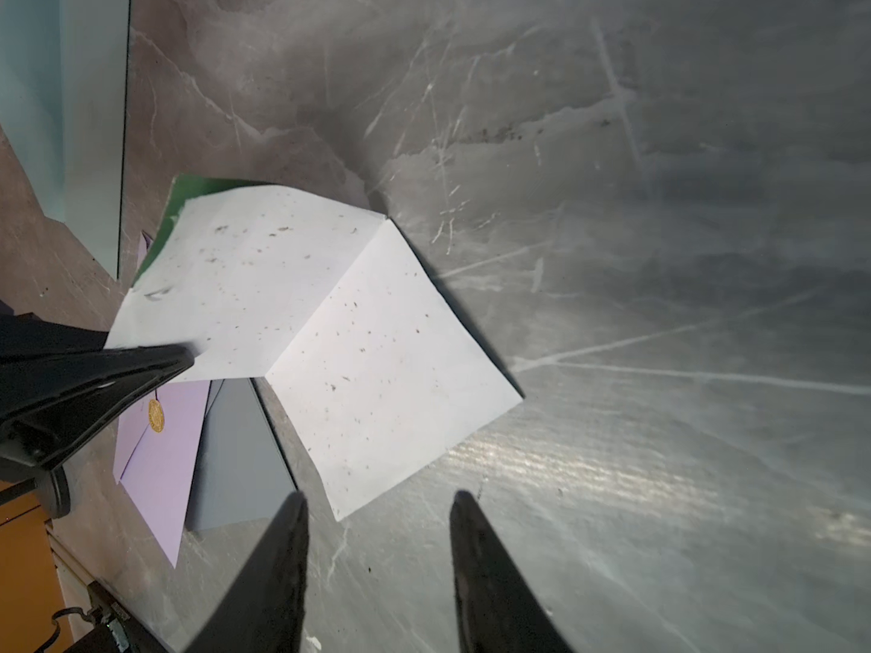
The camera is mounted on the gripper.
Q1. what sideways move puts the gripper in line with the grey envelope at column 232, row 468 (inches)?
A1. 4.0 in left to line up with the grey envelope at column 232, row 468.

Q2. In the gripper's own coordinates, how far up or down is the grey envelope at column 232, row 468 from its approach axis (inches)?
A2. The up/down move of the end effector in its own frame that lines it up with the grey envelope at column 232, row 468 is 5.6 in down.

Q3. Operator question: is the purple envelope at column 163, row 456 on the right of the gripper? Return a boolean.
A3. False

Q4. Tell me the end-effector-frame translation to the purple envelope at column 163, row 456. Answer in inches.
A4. The TCP reaches the purple envelope at column 163, row 456 after a tool-frame translation of 6.6 in left, 6.4 in down and 6.3 in forward.

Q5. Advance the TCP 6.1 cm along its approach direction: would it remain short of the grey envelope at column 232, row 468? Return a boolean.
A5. True

